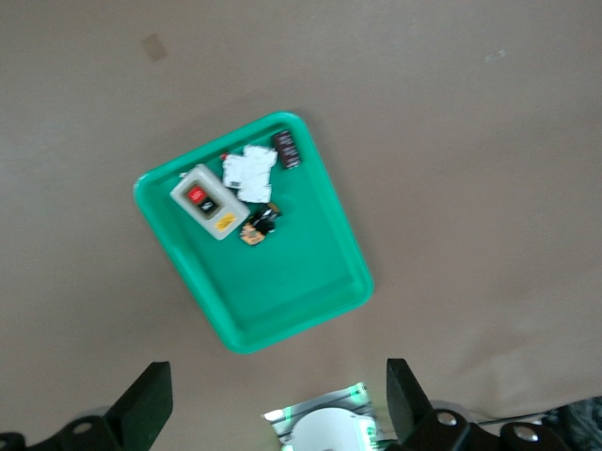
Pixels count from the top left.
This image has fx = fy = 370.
estimated width of the green tray near (310, 301) (inches): 10.5
the green tray near (310, 301) depth (from camera) (inches): 24.3
